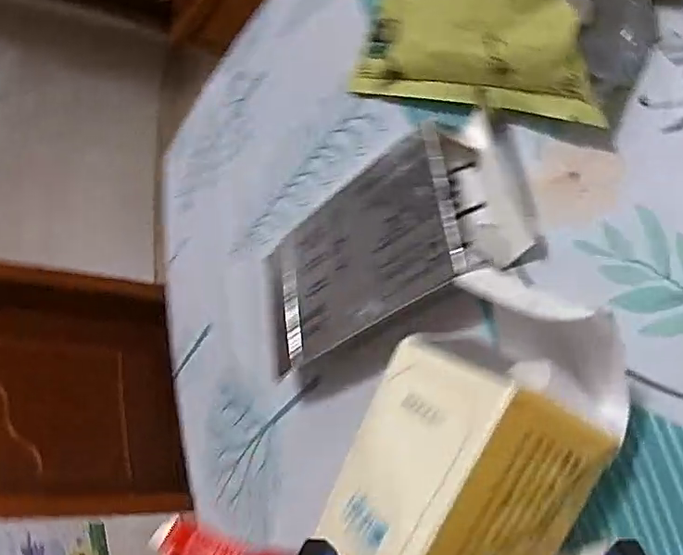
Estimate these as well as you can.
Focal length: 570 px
Prompt: Is it more than 80 millimeters from the camera to the grey flat box at pixel x=385, y=256? Yes or no?
Response: Yes.

Prompt: What is the depth value of the yellow carton at pixel x=440, y=554?
Response: The z-distance from the camera to the yellow carton at pixel x=440, y=554 is 106 millimeters.

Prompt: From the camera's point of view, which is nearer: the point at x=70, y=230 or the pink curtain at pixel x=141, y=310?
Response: I don't see a pink curtain.

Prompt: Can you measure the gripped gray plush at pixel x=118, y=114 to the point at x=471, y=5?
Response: There isn't a gripped gray plush in this view.

Prompt: depth of the point at x=580, y=334
Response: Looking through the camera, the point at x=580, y=334 is about 118 millimeters away.

